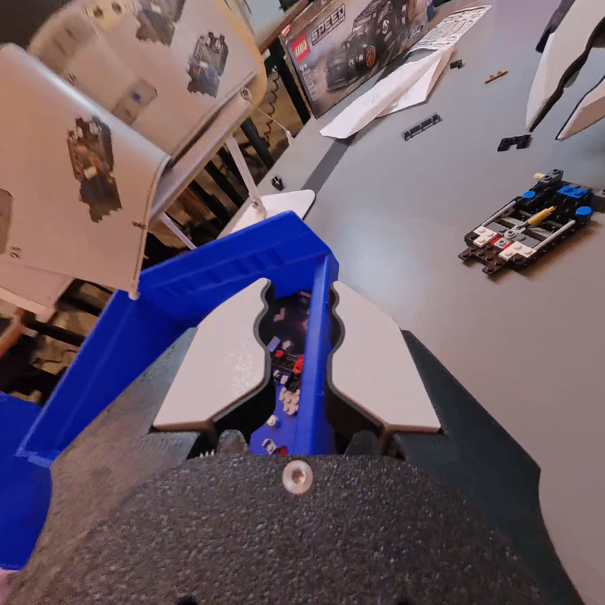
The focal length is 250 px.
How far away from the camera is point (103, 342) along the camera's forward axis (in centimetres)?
31.7

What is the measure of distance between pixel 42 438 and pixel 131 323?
0.473 feet

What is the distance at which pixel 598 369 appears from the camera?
0.15 metres

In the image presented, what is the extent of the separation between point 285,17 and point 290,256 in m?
2.14

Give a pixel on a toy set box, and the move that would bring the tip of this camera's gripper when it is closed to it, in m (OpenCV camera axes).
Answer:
[353,49], offset (0.101, -0.485, 0.353)

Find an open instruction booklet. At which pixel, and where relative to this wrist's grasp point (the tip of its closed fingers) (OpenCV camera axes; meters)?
(98, 131), offset (-0.173, -0.137, 0.073)

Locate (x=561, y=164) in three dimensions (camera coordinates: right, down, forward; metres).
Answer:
(0.233, -0.125, 0.229)

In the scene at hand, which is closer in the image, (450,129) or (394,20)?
(450,129)

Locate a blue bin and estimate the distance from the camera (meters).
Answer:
(229, 262), 0.284 meters

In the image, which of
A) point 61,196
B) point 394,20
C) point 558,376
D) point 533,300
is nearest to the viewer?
point 558,376

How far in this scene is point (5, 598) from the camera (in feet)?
0.76

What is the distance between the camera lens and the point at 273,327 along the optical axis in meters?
0.30

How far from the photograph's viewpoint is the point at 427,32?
51.3cm

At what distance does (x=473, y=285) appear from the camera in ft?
0.70

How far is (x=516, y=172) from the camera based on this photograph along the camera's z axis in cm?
24.7

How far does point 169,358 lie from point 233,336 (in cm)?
2.1

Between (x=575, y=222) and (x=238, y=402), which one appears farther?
(x=575, y=222)

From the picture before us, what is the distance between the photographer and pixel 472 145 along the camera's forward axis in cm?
29.5

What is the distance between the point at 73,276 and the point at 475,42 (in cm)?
65.2

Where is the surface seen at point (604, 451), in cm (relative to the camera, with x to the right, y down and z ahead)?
(15.9, 7.9, 13.4)
